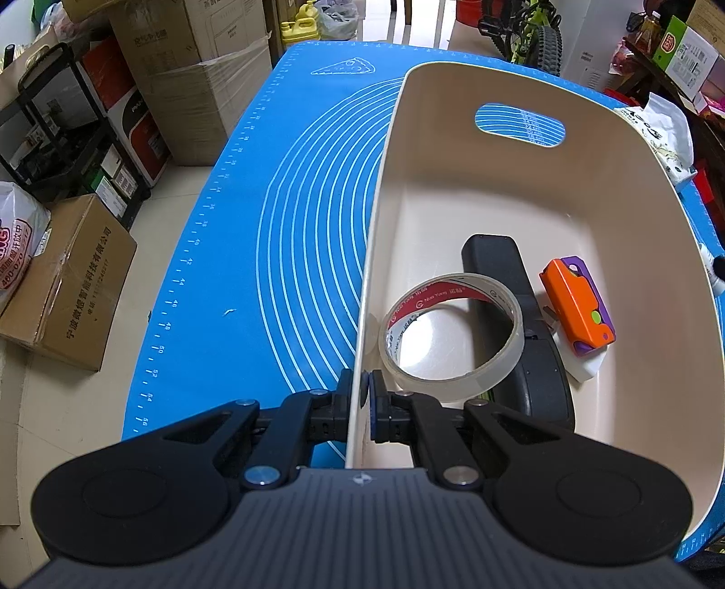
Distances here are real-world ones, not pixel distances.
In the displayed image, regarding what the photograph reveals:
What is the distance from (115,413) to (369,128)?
80.9 cm

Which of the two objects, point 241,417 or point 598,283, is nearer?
point 241,417

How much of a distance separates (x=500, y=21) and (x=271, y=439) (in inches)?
44.44

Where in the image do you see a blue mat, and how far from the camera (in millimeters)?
[271,226], 277 millimeters

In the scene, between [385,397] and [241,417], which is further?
[385,397]

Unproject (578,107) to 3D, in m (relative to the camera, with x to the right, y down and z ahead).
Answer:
(0.170, -0.149, 0.197)

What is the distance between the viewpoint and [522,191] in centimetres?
27.8

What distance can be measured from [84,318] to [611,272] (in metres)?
0.955

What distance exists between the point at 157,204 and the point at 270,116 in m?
0.757

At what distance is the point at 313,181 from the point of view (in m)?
0.298

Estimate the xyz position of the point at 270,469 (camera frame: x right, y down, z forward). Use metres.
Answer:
(-0.019, 0.035, 0.060)

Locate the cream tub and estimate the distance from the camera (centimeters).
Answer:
[453,91], 21.3 centimeters

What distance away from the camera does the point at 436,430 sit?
76 mm

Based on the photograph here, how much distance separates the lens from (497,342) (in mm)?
207

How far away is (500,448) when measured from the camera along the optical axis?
6.5cm

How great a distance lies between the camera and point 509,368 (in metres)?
0.171

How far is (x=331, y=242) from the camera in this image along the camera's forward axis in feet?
0.883

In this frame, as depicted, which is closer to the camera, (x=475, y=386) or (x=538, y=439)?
(x=538, y=439)

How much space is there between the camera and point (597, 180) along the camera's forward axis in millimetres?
236
